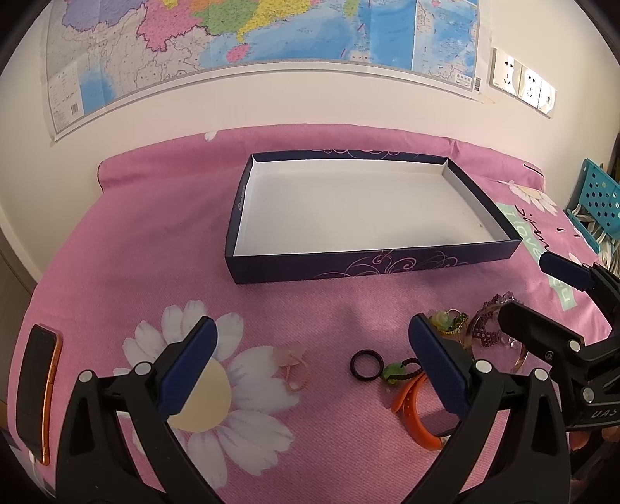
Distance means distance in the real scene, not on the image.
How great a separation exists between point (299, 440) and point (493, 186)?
0.46 metres

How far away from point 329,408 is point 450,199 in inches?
11.46

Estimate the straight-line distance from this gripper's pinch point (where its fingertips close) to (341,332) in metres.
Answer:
0.04

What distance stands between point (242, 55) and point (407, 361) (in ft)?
1.40

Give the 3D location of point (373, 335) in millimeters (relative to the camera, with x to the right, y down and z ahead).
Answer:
(43, 60, 157)

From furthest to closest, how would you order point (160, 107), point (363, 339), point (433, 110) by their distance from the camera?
1. point (433, 110)
2. point (160, 107)
3. point (363, 339)

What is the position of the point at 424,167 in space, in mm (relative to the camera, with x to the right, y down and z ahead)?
(172, -126, 320)

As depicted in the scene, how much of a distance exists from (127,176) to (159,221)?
0.731 feet

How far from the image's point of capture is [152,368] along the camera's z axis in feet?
0.20

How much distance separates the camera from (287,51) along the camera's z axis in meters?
0.27

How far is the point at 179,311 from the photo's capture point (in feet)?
0.54

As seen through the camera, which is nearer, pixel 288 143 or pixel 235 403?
pixel 235 403

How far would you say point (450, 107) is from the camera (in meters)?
0.33

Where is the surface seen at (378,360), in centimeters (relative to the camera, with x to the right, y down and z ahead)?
(4.4, 7.4, 14.3)

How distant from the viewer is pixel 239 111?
1.083 feet

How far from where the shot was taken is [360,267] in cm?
18.4

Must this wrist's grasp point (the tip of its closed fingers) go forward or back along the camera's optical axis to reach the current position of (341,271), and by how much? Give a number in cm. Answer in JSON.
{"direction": "forward", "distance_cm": 5.5}

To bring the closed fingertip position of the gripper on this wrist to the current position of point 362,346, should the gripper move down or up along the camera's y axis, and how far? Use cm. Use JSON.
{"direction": "down", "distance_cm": 3.1}

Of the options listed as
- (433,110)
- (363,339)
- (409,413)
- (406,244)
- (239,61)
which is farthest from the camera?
(433,110)

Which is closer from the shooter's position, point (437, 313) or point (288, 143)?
point (437, 313)

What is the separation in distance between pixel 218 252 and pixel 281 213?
79 millimetres

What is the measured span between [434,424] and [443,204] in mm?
255

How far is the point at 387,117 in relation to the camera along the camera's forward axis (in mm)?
351

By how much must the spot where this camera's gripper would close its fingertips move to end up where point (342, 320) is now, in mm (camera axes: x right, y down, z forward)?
(22, 16, 34)

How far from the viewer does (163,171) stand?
0.35 m

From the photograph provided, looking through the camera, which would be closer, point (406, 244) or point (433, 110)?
point (406, 244)

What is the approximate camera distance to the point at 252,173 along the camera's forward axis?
11.19 inches
